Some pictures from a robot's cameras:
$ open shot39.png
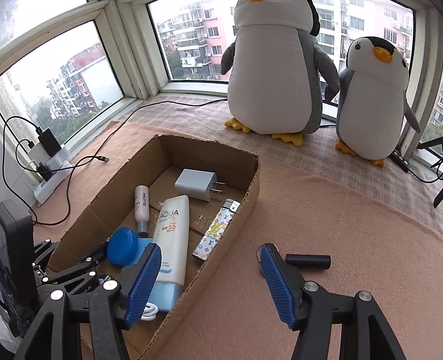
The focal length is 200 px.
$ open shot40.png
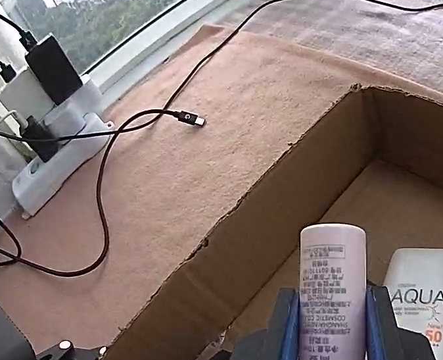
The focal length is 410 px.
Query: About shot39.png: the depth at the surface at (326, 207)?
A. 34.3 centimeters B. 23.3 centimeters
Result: B.
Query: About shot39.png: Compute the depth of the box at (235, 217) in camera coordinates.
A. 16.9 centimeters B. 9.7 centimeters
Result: A.
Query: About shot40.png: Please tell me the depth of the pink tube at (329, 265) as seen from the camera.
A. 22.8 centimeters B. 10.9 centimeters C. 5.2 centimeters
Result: B.
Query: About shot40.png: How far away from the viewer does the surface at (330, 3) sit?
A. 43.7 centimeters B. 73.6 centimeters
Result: A.
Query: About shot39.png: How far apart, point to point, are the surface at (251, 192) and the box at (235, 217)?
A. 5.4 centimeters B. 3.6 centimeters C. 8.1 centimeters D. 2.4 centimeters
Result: B.
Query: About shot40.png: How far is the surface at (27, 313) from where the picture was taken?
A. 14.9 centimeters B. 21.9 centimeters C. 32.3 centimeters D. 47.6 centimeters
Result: C.
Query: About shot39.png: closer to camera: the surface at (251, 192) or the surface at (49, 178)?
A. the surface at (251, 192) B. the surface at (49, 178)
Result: A.
